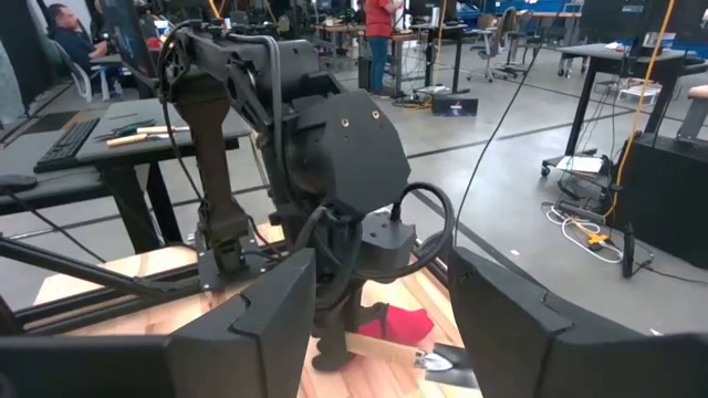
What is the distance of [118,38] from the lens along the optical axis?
119.3cm

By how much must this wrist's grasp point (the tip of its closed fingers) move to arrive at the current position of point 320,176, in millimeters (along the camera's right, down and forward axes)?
(-31, -35, 125)

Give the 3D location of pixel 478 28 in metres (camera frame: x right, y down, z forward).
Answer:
(2.212, -3.030, 6.188)

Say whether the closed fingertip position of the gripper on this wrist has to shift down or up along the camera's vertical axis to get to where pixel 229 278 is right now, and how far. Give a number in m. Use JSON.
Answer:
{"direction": "down", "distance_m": 0.130}

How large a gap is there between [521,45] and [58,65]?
24.812ft

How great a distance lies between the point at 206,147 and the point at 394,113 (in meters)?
4.463

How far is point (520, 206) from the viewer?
2639 millimetres

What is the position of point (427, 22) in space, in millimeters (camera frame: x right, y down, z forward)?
(1033, -2437, 4831)

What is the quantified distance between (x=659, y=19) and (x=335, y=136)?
2.655 meters

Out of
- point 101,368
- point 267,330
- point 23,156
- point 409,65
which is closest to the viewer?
point 101,368

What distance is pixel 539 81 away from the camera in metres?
6.019

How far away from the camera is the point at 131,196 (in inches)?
41.18

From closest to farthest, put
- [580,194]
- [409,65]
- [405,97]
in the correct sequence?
[580,194]
[405,97]
[409,65]

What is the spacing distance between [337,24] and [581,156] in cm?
482.3

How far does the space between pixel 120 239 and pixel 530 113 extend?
4680mm

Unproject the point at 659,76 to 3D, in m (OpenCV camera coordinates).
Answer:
(1.868, -0.759, 2.144)

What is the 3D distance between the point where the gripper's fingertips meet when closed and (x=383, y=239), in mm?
176

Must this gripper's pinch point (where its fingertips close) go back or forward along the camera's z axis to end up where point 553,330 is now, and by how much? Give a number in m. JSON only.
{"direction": "back", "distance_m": 0.049}

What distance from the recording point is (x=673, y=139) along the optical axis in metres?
2.027

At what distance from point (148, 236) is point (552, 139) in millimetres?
3913

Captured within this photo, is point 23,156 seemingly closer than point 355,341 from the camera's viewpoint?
No

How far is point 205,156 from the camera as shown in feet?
1.788

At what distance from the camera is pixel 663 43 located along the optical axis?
2089 millimetres

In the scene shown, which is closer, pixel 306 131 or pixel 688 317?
pixel 306 131

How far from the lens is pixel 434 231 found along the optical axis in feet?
7.913

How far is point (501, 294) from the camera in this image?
7.5cm

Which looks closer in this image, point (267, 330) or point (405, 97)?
point (267, 330)
